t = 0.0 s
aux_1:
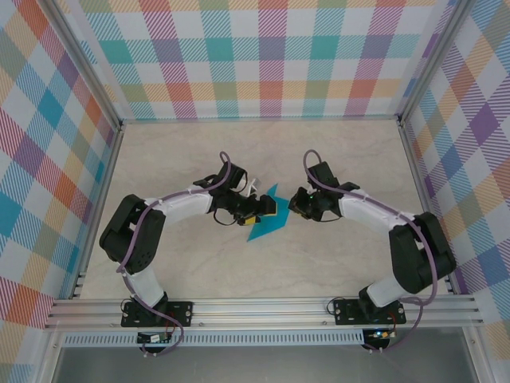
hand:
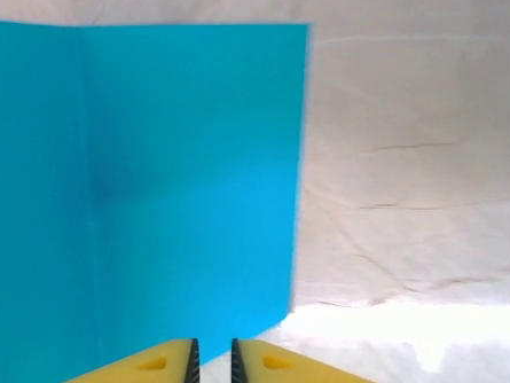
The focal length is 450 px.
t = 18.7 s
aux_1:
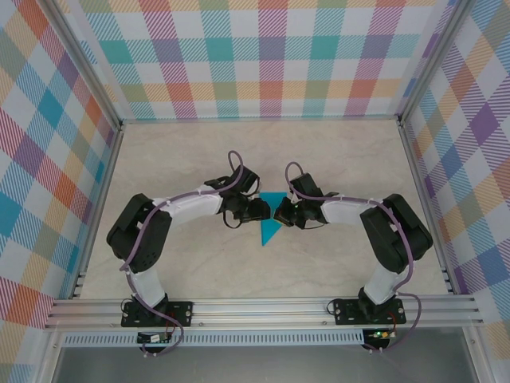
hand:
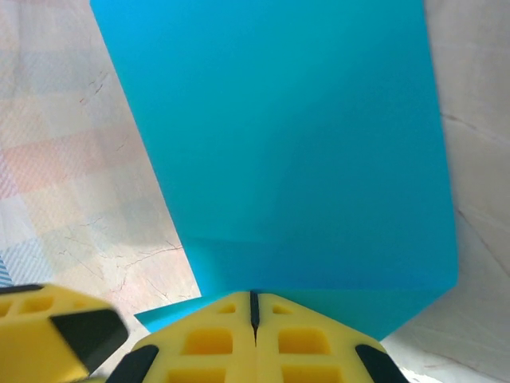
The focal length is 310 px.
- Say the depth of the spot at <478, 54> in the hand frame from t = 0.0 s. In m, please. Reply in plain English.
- The distance between the camera and the spot at <478, 54> in the hand frame from t = 0.0 s comes out to 0.114 m.
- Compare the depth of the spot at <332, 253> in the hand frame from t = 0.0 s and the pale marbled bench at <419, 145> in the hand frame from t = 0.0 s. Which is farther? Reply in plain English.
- Of the pair the spot at <332, 253> in the hand frame from t = 0.0 s and the pale marbled bench at <419, 145> in the hand frame from t = 0.0 s, the one farther out is the spot at <332, 253> in the hand frame from t = 0.0 s.
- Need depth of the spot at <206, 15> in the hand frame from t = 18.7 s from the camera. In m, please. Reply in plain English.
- Along the camera's viewing axis, the spot at <206, 15> in the hand frame from t = 18.7 s is 0.087 m out.
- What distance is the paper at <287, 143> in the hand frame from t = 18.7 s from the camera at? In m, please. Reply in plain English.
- The distance between the camera and the paper at <287, 143> in the hand frame from t = 18.7 s comes out to 0.086 m.
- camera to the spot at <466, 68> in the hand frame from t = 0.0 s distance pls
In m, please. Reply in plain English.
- The spot at <466, 68> in the hand frame from t = 0.0 s sits 0.116 m from the camera.
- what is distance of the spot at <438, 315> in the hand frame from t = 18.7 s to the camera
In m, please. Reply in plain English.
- The distance between the camera and the spot at <438, 315> in the hand frame from t = 18.7 s comes out to 0.075 m.
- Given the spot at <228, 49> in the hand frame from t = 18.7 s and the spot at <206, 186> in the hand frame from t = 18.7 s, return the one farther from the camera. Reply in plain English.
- Checking the spot at <228, 49> in the hand frame from t = 18.7 s against the spot at <206, 186> in the hand frame from t = 18.7 s, the farther from the camera turns out to be the spot at <206, 186> in the hand frame from t = 18.7 s.
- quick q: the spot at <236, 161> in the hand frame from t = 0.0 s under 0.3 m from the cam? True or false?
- true
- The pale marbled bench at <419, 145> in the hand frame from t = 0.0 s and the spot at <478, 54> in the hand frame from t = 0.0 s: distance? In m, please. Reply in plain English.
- Going straight from the pale marbled bench at <419, 145> in the hand frame from t = 0.0 s to the spot at <478, 54> in the hand frame from t = 0.0 s covers 0.026 m.
